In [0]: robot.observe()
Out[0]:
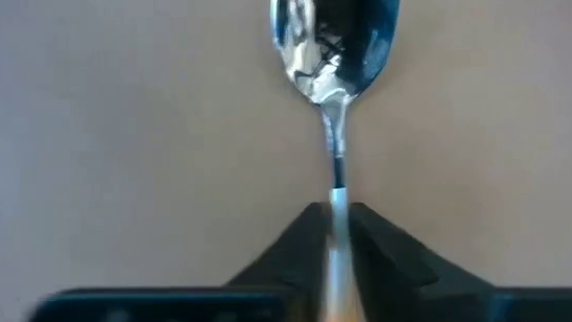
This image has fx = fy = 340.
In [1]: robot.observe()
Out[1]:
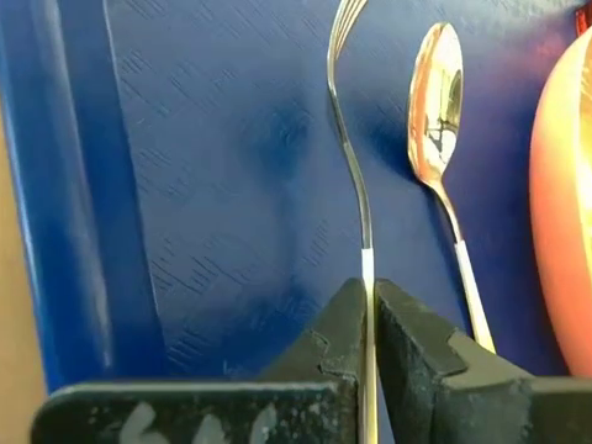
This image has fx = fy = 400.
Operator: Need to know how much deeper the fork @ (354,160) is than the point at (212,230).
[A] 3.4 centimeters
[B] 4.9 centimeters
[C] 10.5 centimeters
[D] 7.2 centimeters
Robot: A
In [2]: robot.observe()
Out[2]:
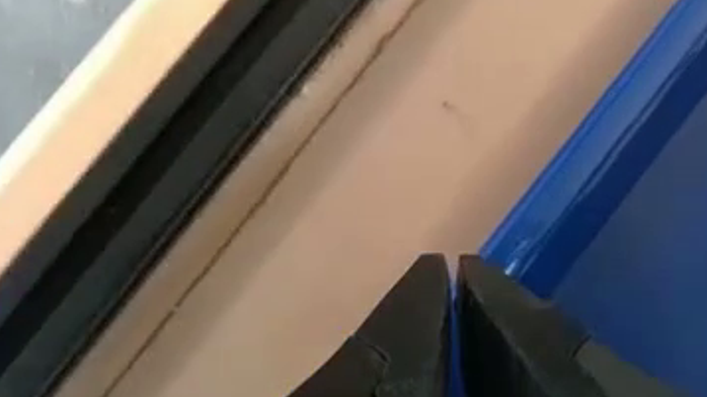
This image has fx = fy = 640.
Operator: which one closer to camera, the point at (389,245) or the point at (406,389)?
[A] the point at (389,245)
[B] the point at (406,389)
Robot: B
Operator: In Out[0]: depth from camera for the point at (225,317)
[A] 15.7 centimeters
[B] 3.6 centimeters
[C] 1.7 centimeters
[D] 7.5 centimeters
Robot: B
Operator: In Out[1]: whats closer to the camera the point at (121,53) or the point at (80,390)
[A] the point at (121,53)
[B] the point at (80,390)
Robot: B
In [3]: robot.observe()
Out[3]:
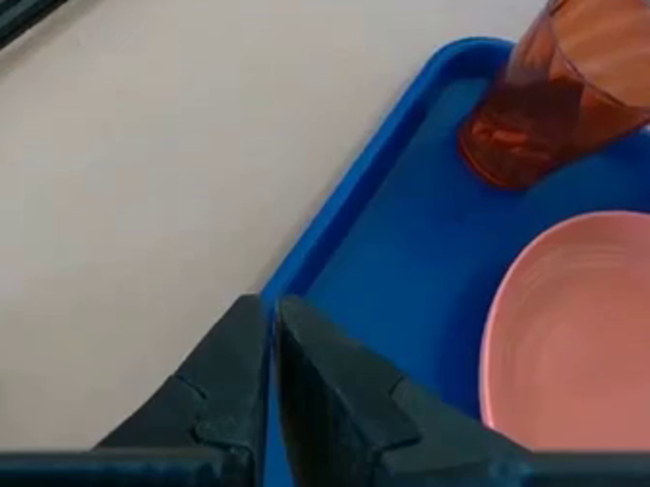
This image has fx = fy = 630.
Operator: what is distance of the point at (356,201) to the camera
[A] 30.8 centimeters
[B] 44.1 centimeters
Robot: B
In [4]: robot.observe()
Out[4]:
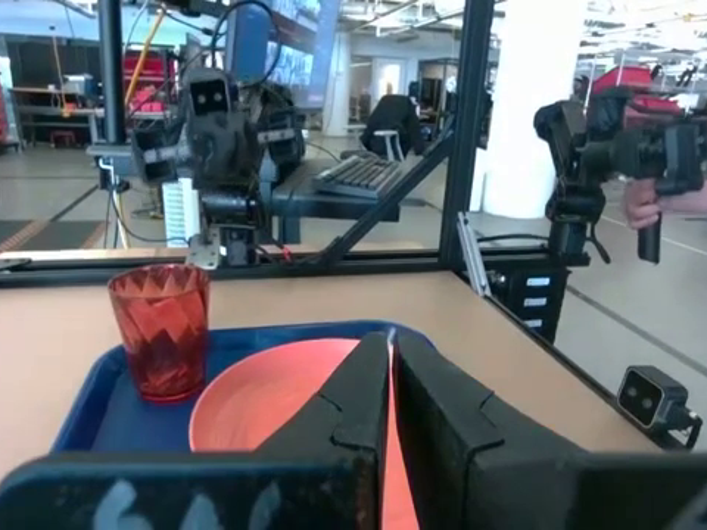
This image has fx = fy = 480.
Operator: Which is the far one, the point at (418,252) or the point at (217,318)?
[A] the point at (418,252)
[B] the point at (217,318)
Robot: A
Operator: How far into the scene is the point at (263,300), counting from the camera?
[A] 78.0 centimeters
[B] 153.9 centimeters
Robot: A
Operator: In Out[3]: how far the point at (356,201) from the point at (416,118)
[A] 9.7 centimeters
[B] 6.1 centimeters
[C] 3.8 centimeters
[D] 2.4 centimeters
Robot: A
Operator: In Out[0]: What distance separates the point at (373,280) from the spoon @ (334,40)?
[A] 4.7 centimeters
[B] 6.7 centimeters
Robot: B
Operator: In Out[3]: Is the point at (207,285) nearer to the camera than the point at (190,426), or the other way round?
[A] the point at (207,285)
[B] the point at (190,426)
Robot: B
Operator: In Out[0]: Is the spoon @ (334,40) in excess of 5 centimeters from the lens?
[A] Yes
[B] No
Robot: A
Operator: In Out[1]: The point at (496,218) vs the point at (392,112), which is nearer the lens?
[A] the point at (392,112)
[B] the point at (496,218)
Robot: A
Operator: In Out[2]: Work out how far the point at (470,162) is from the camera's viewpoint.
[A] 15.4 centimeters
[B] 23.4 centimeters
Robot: A
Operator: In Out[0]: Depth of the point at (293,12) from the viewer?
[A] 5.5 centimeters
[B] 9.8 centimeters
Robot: B
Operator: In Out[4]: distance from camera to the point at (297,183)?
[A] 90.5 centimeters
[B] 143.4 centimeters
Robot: B
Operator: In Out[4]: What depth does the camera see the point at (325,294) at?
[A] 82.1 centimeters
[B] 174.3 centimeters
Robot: A
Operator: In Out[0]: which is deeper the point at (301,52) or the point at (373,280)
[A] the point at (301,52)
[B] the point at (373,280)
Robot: A
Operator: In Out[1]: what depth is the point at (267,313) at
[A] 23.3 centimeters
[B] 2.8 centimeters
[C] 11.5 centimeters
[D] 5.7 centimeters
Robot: C
